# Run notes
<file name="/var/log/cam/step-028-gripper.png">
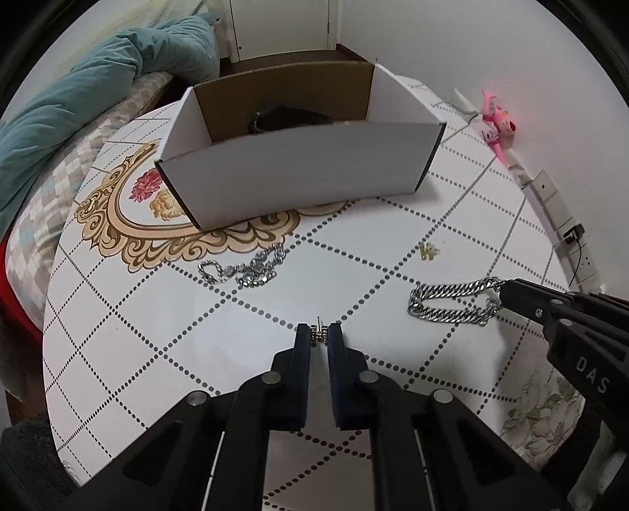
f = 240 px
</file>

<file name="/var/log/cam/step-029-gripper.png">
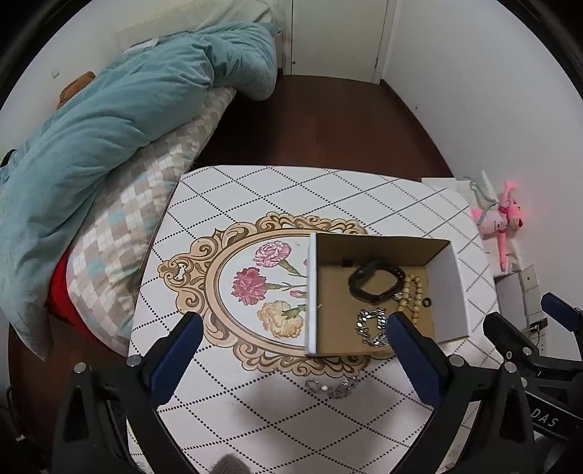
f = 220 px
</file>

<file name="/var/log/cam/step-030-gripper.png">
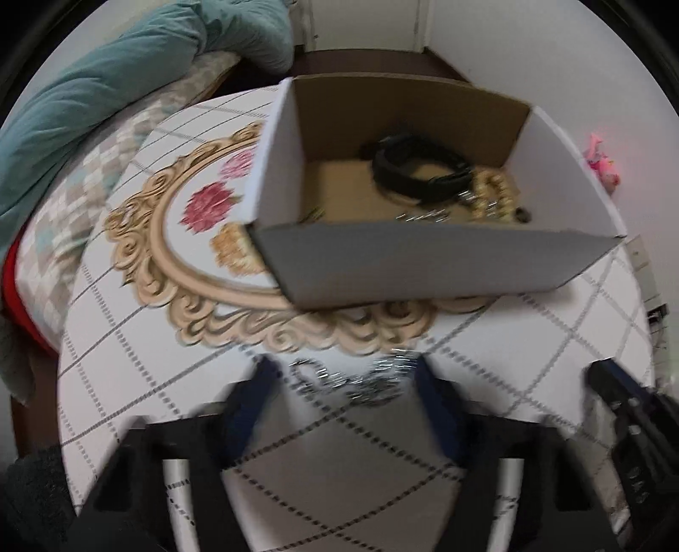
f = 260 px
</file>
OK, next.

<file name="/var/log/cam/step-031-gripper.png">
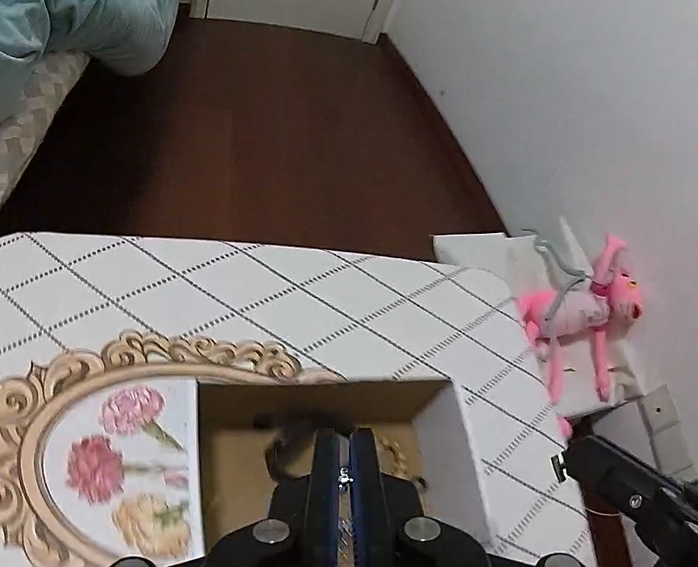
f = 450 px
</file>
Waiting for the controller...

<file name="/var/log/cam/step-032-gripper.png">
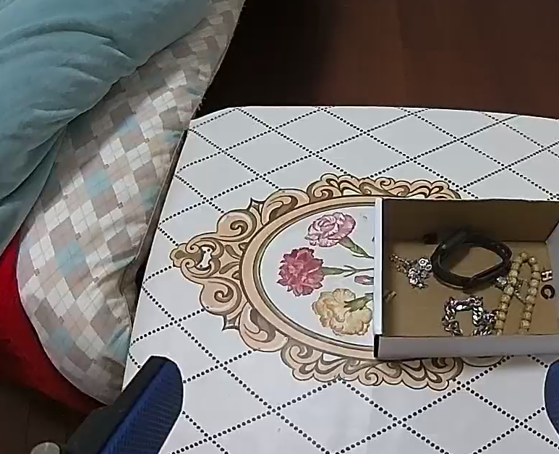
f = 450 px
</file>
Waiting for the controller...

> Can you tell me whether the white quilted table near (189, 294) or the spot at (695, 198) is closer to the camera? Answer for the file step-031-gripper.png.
The closer one is the white quilted table near (189, 294).
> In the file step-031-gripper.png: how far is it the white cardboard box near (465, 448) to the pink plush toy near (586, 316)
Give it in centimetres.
65.1 centimetres or so.
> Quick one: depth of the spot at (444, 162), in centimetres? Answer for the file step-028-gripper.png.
Approximately 20.4 centimetres.
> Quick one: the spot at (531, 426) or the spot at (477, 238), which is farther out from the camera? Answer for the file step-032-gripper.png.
The spot at (477, 238) sits farther back.
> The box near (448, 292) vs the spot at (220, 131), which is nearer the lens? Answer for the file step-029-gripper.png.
That would be the box near (448, 292).
